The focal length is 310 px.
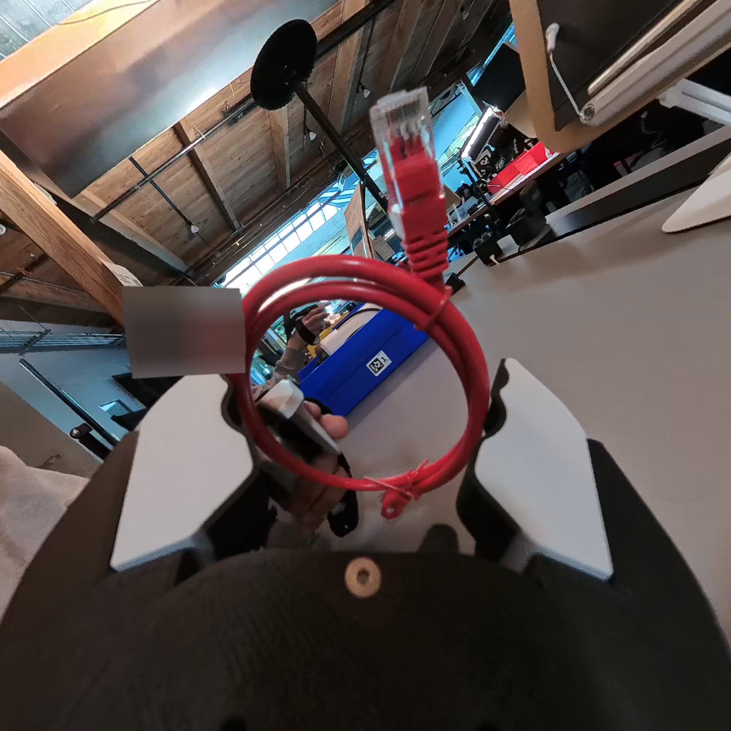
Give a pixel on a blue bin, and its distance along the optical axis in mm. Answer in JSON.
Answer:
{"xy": [356, 367], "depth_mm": 551}

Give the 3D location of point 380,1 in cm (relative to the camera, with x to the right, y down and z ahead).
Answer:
(16.1, -399.7, 336.9)

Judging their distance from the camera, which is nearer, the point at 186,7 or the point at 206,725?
the point at 206,725

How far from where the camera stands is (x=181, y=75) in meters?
1.879

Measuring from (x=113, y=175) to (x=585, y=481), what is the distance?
4598 millimetres

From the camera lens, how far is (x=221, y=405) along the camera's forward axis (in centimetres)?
9.2

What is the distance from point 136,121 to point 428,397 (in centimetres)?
255.6

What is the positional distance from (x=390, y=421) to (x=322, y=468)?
207mm

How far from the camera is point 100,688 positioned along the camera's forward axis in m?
0.039

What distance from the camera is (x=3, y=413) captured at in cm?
310.5

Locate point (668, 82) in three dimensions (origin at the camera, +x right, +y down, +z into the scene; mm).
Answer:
(224, -210, 227)

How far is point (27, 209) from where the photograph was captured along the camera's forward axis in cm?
158.1

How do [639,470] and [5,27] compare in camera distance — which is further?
[5,27]

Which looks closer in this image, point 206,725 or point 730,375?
point 206,725

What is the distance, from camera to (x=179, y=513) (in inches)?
2.48

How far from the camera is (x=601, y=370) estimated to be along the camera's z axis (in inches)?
8.81

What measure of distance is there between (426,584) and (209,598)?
34mm

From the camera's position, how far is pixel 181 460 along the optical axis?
74 mm

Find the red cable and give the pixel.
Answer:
(470, 375)
